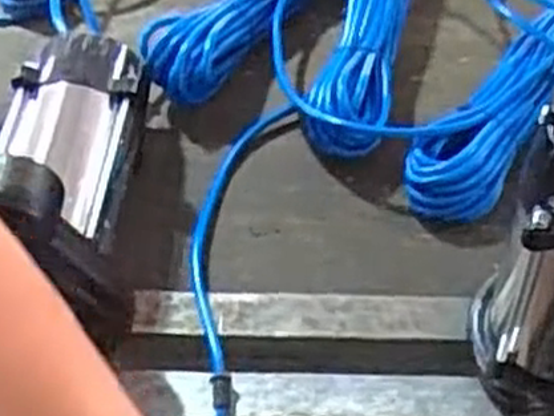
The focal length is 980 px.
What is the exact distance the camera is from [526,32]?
2.583 feet

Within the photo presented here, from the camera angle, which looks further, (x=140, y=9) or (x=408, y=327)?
(x=140, y=9)

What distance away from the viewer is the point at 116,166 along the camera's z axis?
72.4 cm

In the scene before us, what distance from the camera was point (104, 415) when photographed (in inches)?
17.63

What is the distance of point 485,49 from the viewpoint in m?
0.84

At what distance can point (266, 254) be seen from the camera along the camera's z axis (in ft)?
2.38

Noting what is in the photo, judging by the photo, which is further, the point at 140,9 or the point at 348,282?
the point at 140,9

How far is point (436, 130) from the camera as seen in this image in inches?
28.82

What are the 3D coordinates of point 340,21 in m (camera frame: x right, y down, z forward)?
(0.055, -0.159, 0.830)

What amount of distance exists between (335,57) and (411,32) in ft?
0.32

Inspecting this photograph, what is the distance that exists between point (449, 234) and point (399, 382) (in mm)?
130

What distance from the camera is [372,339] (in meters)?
0.67

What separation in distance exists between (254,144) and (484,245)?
200 millimetres

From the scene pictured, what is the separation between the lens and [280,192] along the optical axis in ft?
2.46

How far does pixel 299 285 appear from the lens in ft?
2.32

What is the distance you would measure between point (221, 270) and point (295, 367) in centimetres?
9.3

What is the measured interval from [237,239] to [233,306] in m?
0.07

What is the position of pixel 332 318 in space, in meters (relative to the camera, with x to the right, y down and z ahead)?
(0.039, 0.076, 0.681)

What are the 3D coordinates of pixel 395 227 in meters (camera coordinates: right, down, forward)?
(0.089, 0.015, 0.732)

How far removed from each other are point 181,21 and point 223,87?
0.06 meters
